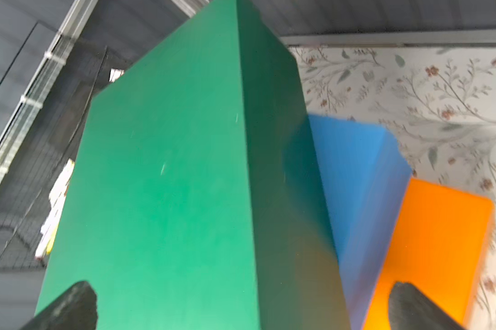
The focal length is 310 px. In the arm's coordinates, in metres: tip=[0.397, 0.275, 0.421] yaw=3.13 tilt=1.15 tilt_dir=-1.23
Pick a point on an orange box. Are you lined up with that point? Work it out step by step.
Orange box: at (442, 234)
Going straight down, the gripper lands at: (454, 328)
Error right in the image ~ 0.029 m (as if seen from straight overhead; perspective puts the point's pixel left of the landing spot)
Error up in the image ~ 0.074 m
Image right, in the arm's axes = (cos(yaw), sin(yaw)) = (cos(3.13), sin(3.13)) = (-1.000, 0.012)
Image up, in the arm's axes = (-sin(yaw), cos(yaw)) = (-0.012, -1.000)
Move = error right * image right + error up * image up = 0.029 * (-1.000, 0.012) + 0.074 * (-0.012, -1.000) = (-0.030, -0.074) m
New position = tip + move = (0.397, 0.275) + (-0.030, -0.074) = (0.367, 0.201) m
Distance to move = sqrt((-0.030)**2 + (-0.074)**2) = 0.080 m
Lined up (within 0.02 m)? 0.080 >= 0.02, so no
